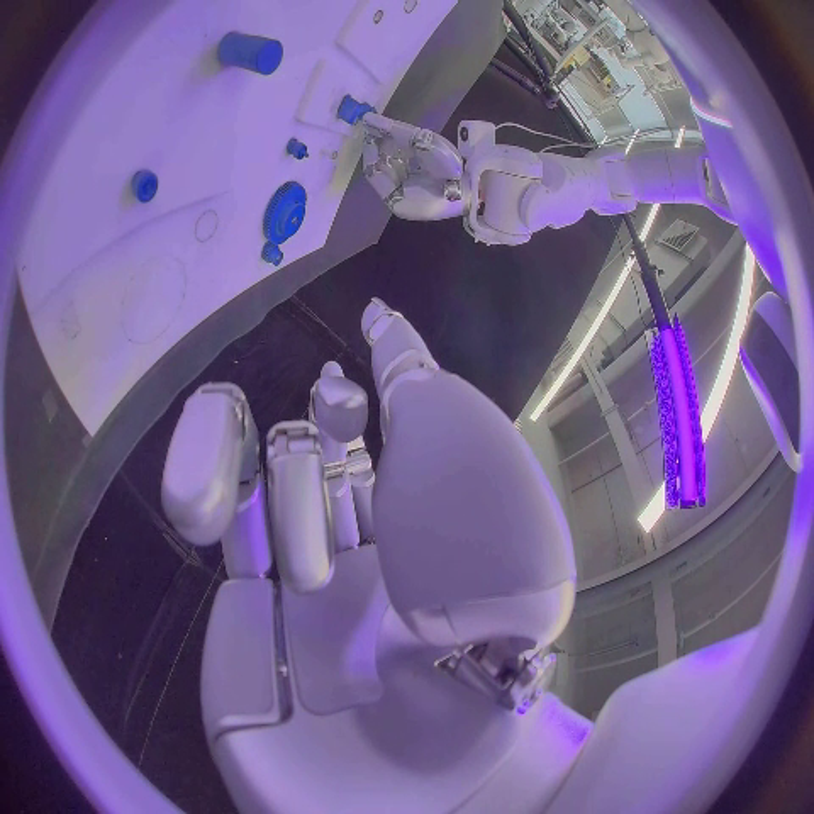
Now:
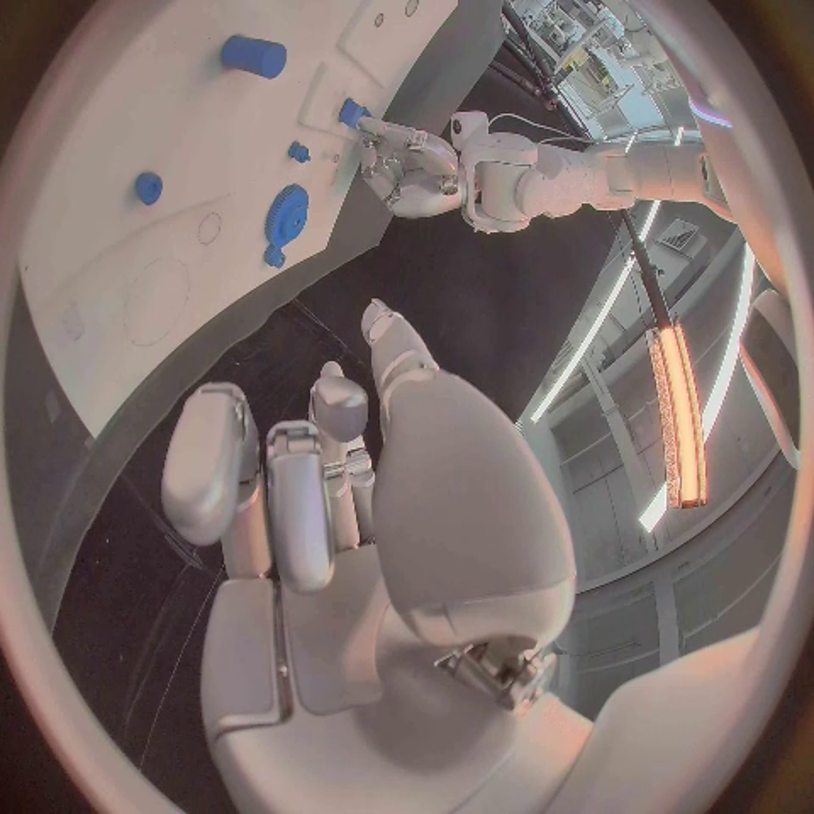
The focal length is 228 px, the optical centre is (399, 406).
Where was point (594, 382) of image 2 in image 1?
[593, 381]
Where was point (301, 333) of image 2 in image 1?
[299, 330]
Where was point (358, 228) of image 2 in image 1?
[357, 225]
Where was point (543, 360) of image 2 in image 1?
[542, 359]
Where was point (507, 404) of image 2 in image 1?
[506, 403]
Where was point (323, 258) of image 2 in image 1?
[321, 255]
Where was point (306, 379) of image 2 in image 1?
[304, 377]
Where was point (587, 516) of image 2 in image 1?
[586, 515]
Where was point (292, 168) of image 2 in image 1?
[290, 165]
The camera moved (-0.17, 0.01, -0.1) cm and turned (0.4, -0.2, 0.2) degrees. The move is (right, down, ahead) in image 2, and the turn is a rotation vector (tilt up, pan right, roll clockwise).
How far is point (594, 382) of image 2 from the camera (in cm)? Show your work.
Same point in image 1: (593, 381)
Lens distortion: too large to triangulate
Depth ~ 201.5 cm
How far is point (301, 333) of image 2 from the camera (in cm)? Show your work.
Same point in image 1: (299, 330)
Lens distortion: too large to triangulate
Depth ~ 75.5 cm
